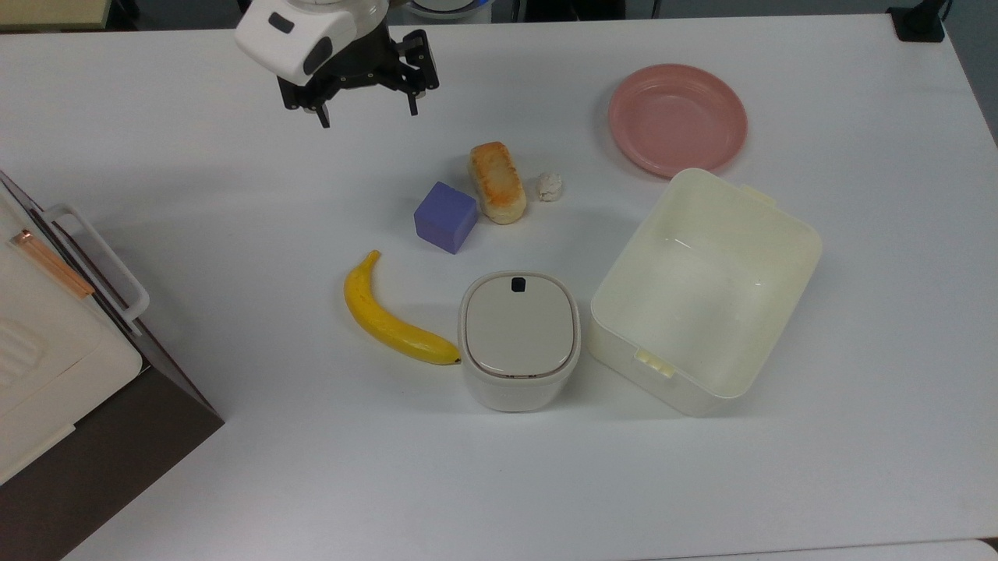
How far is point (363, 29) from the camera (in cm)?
55.8
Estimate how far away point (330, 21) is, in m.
0.525
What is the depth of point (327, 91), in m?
0.662
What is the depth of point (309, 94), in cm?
68.5
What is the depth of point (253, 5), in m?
0.535
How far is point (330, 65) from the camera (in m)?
0.602
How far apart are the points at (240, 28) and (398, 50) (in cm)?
15.4
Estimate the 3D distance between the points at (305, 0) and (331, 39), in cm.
3.4
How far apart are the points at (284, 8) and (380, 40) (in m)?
0.092
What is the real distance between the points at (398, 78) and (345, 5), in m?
0.150
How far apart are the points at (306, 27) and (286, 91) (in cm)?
14.4
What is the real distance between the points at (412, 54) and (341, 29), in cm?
12.1
